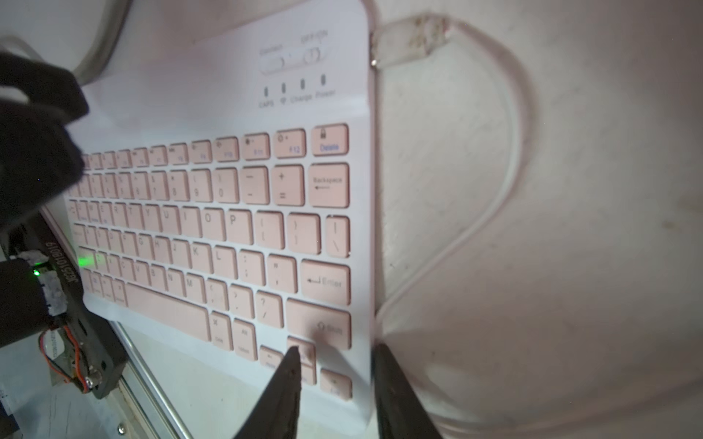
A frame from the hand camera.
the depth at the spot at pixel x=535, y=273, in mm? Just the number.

69

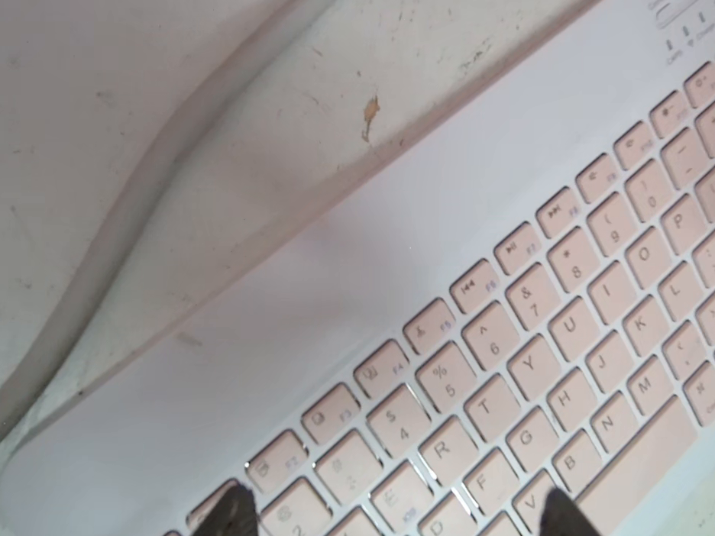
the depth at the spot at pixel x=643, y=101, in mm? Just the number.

152

